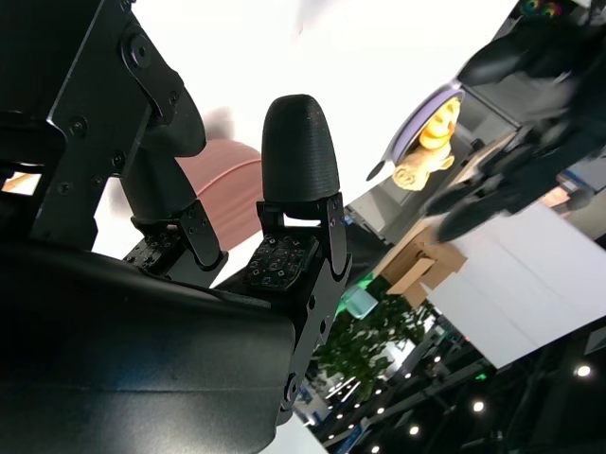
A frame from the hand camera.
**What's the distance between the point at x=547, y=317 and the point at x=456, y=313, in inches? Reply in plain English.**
The point at x=547, y=317 and the point at x=456, y=313 are 19.6in apart.

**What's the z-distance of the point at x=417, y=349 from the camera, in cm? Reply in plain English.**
In camera coordinates, the point at x=417, y=349 has a depth of 453.1cm.

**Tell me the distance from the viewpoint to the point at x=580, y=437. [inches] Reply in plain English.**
Seen from the camera, the point at x=580, y=437 lies at a depth of 106.2in.

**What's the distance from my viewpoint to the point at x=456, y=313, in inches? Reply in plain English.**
The point at x=456, y=313 has a depth from the camera of 92.3in.

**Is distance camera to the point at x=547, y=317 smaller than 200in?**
Yes.

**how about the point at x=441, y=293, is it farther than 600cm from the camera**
No.

